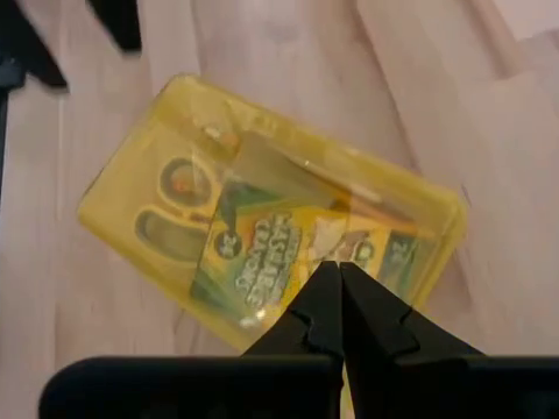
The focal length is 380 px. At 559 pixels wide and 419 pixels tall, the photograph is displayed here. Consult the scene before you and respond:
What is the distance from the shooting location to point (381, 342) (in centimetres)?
6.4

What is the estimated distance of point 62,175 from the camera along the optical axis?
33.1cm

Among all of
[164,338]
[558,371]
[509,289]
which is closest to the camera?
[558,371]

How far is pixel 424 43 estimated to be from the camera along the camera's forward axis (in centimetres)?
28.1

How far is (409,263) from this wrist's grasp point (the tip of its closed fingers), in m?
0.110

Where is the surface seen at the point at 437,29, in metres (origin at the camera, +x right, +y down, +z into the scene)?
(0.121, -0.138, 0.282)

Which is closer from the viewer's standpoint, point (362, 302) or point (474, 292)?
point (362, 302)

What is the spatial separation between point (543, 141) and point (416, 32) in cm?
12.5

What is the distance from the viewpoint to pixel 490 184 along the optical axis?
233 millimetres

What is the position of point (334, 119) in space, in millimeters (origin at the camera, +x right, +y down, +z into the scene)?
(41, -67, 279)

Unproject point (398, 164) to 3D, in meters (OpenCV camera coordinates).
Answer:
(0.081, -0.030, 0.253)

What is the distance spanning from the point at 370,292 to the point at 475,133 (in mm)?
211

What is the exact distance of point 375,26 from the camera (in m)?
0.298

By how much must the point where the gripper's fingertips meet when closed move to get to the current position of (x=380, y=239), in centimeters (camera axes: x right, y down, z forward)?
(3.9, -0.3, 10.5)

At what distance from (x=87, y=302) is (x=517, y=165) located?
0.310 m

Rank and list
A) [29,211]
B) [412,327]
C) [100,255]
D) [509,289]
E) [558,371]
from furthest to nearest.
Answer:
[29,211], [100,255], [509,289], [412,327], [558,371]

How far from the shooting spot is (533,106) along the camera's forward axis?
0.794ft

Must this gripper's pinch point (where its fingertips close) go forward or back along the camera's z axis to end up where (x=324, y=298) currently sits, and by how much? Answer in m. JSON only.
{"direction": "back", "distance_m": 0.028}

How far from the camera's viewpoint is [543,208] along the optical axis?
0.220 m

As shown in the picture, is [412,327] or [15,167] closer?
[412,327]

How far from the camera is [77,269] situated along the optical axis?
0.294 m

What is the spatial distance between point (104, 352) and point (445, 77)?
1.010ft

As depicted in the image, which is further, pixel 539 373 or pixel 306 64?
pixel 306 64

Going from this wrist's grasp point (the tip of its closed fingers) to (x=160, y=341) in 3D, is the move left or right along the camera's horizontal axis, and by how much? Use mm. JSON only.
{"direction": "left", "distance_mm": 97}

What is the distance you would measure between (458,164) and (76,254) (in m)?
0.286

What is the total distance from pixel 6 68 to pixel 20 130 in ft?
0.249

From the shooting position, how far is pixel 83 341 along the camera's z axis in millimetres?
273
